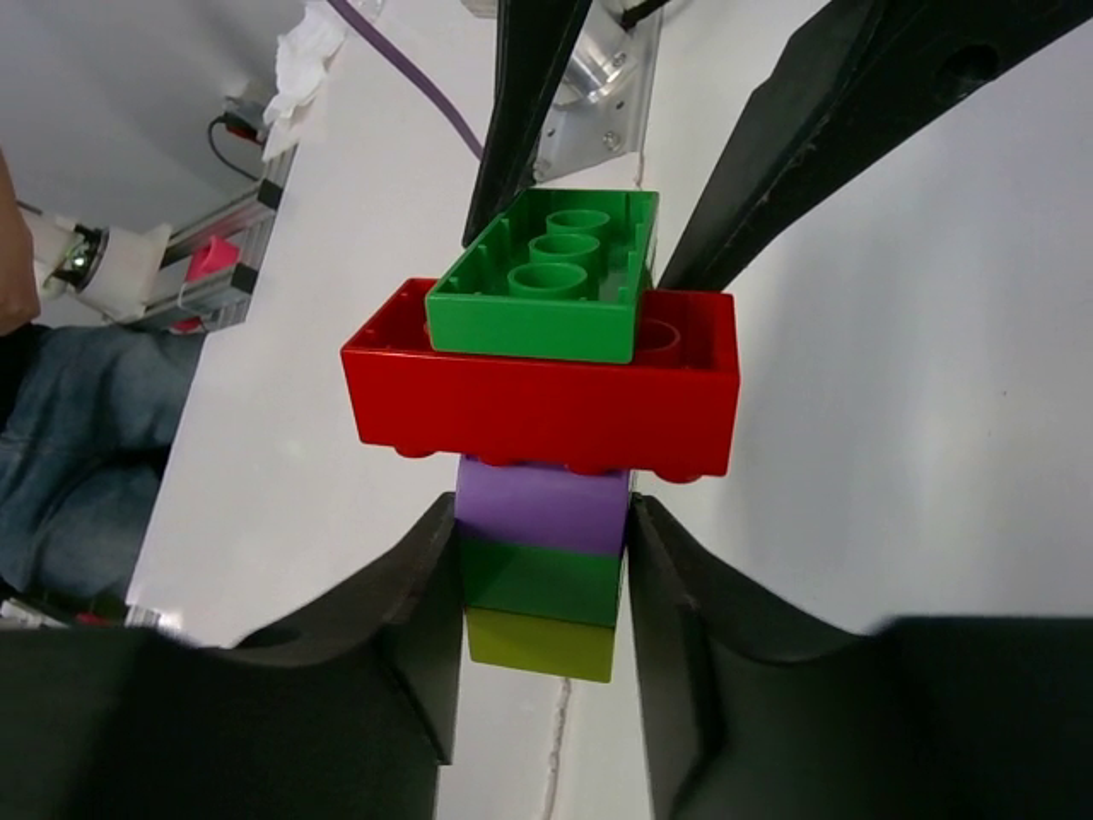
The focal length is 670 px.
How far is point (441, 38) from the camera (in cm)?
64.2
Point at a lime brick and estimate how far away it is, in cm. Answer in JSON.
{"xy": [502, 639], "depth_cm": 14.1}
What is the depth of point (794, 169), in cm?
11.7
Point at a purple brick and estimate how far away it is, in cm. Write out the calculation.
Pixel: (537, 504)
Edges: (457, 498), (625, 515)
Size in pixels = √((625 − 457)² + (515 − 498)²) = 169 px
Real size ≈ 3.0 cm
Distance = focal length × real size ÷ size in pixels = 670 × 3.0 ÷ 169 = 11.9 cm
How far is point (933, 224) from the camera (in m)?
0.297
